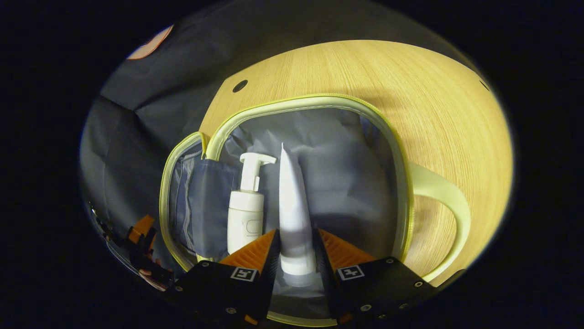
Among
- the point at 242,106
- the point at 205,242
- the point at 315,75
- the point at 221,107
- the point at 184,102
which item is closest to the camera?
the point at 205,242

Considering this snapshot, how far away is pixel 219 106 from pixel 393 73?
16.43 inches

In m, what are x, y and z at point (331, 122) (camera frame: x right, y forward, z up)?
(0.039, 0.142, 0.053)

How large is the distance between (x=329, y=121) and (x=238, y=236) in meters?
0.17

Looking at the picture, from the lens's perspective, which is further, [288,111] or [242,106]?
[242,106]

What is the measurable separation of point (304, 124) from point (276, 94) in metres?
0.14

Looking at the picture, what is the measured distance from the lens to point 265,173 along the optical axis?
0.629 ft

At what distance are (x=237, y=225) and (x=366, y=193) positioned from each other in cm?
13.9

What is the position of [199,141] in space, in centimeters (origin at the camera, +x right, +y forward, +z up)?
(-16.5, 21.8, 5.3)

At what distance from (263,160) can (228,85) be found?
1.219 ft

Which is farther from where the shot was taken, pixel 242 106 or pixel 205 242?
pixel 242 106

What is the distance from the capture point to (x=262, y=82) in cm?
28.0

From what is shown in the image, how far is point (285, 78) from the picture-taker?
0.816ft

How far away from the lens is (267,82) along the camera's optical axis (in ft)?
0.89

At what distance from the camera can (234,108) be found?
0.30 m

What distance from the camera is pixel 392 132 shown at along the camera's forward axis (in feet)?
0.28

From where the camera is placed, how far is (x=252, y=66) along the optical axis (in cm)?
32.7

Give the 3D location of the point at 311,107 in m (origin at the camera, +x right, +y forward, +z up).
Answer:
(0.018, 0.132, 0.067)

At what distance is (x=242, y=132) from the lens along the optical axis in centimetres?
18.4

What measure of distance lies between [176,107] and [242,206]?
552mm

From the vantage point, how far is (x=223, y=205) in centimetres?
16.5

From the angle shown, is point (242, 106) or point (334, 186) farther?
point (242, 106)

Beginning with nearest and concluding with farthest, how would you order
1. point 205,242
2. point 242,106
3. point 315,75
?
point 205,242
point 315,75
point 242,106
